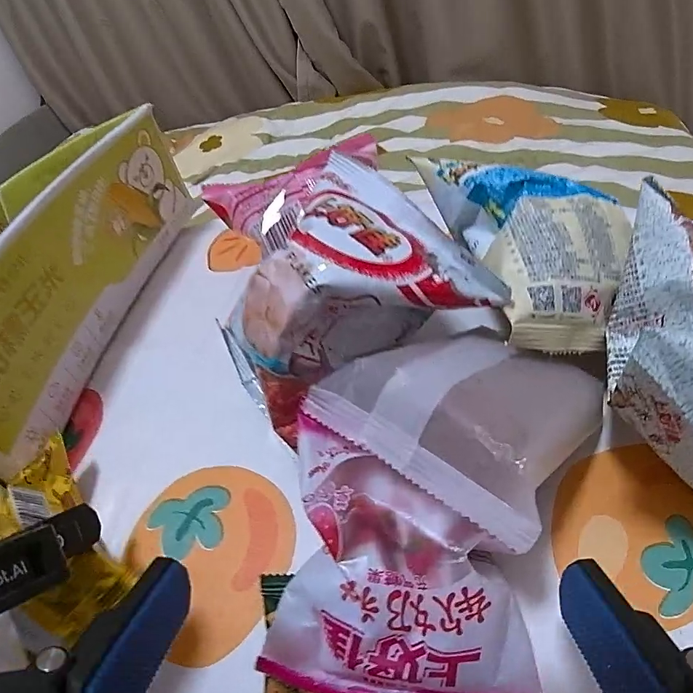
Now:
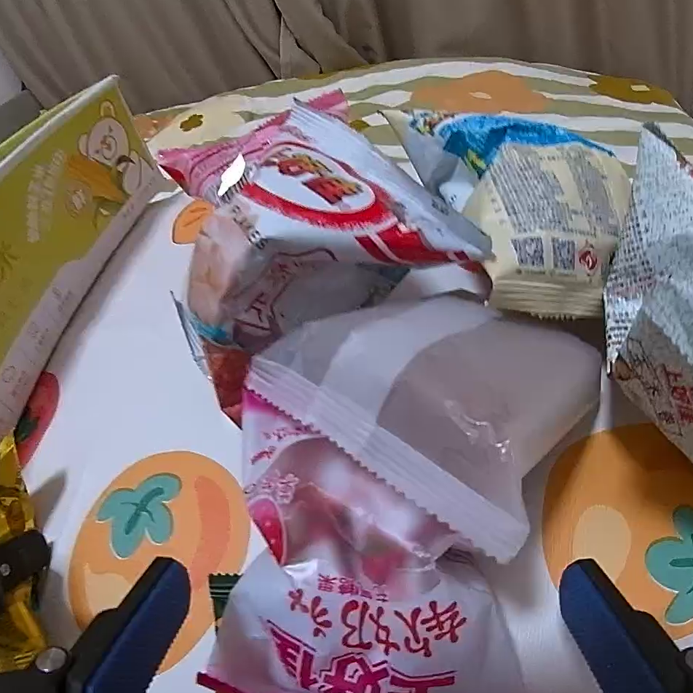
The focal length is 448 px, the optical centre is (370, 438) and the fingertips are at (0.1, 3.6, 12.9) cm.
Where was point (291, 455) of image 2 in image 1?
[343, 470]
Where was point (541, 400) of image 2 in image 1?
[553, 425]
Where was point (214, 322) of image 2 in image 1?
[273, 355]
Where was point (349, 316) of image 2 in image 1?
[392, 353]
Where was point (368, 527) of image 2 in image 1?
[412, 528]
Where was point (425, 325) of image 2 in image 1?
[456, 363]
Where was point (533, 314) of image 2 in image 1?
[545, 352]
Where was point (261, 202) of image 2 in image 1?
[315, 251]
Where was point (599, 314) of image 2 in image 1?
[602, 349]
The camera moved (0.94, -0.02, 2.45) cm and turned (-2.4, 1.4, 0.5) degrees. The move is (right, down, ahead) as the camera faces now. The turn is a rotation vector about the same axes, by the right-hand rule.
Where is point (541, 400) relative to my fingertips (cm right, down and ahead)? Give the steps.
Same point in image 1: (553, 425)
Lens distortion: small
With the camera's turn undone = (553, 425) rotated by (2.4, -1.4, -0.5) degrees = (541, 405)
Disparity in y = 405 - 400 = 5 px, too small to triangulate
Depth ≈ 11.2 cm
Right of the camera ≈ 4.5 cm
Down from the camera ≈ -1.0 cm
Offset = (right, down, depth) - fingertips = (4.5, -1.0, 11.2) - (0.1, 3.6, 12.9) = (4.4, -4.6, -1.7) cm
Is that point where the fingertips would close? no
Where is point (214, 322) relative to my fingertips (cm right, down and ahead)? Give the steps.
Same point in image 1: (273, 355)
Lens distortion: too large to triangulate
Depth ≈ 12.9 cm
Right of the camera ≈ -4.8 cm
Down from the camera ≈ -3.6 cm
Offset = (right, down, depth) - fingertips = (-4.8, -3.6, 12.9) - (0.1, 3.6, 12.9) = (-4.9, -7.2, 0.0) cm
Is that point where the fingertips would close? no
